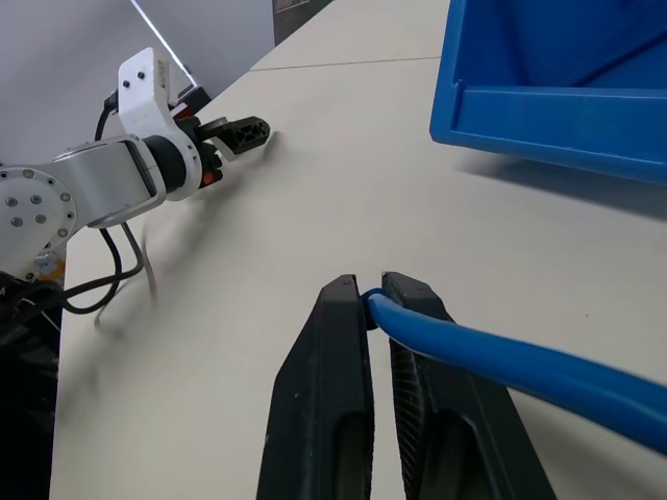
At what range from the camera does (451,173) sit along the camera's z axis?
0.22 m

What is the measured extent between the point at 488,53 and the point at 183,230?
0.875ft

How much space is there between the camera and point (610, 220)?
0.520 ft

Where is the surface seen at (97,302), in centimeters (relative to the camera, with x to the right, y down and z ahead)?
(-19.6, 4.5, 34.6)

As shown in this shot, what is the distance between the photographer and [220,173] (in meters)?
0.37

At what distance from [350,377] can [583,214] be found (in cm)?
14.9

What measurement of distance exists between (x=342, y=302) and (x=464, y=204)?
5.65 inches

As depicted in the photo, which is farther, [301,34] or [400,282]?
[301,34]

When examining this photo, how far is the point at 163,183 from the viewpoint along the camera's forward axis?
0.32 metres

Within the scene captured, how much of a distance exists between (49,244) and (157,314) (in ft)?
0.27

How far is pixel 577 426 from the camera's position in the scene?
121 mm

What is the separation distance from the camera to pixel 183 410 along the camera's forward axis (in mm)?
213

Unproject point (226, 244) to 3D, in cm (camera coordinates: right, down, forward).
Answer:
(-7.4, -0.4, 29.8)

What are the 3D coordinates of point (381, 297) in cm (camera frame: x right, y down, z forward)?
(1.1, 1.0, 8.4)

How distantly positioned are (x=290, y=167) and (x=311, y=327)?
263mm

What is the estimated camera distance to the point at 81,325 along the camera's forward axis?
337 mm

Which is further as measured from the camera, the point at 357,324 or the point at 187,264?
the point at 187,264

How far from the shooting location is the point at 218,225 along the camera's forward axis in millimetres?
324

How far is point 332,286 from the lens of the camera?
0.292 feet

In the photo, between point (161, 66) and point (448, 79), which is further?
point (161, 66)

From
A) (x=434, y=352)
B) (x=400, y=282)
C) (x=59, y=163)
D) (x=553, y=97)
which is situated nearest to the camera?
(x=434, y=352)

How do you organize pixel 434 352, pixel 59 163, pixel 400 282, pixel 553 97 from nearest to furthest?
pixel 434 352 → pixel 400 282 → pixel 553 97 → pixel 59 163

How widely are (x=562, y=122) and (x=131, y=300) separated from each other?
307 millimetres
